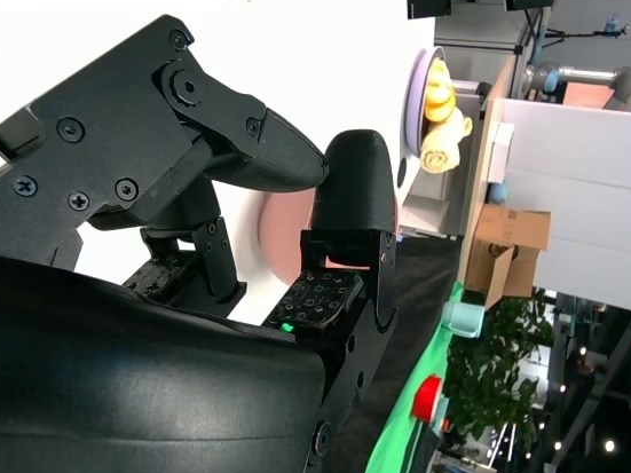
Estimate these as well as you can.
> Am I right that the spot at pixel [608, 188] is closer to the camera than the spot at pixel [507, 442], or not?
Yes
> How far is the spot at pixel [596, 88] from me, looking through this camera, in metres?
~2.02 meters
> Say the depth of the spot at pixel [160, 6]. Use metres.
~0.26 meters
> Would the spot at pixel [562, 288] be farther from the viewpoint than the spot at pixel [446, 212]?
Yes
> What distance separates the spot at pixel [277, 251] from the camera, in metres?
~0.39 meters
